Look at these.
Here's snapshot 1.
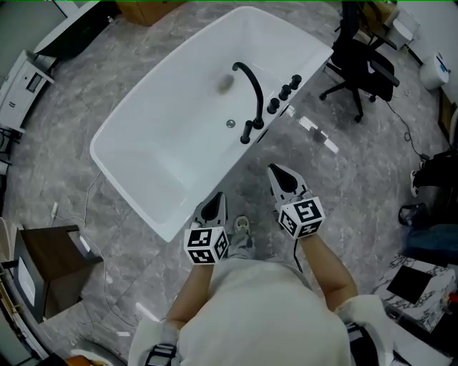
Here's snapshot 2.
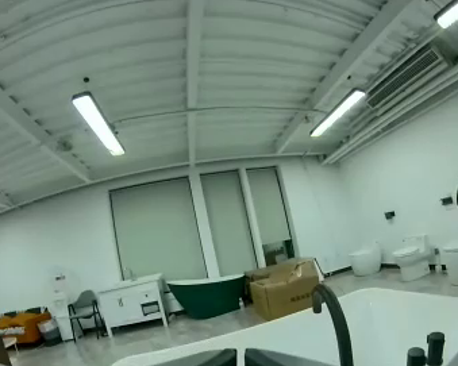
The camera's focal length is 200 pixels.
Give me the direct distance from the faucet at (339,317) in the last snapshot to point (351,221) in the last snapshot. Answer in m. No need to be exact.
4.6
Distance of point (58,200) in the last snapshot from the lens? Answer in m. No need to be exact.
3.3
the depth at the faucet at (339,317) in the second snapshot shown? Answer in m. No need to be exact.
0.3
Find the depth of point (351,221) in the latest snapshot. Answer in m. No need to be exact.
4.1
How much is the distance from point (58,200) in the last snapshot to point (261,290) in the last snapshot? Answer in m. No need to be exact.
3.9
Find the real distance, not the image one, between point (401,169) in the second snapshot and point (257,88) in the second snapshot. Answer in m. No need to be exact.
2.7
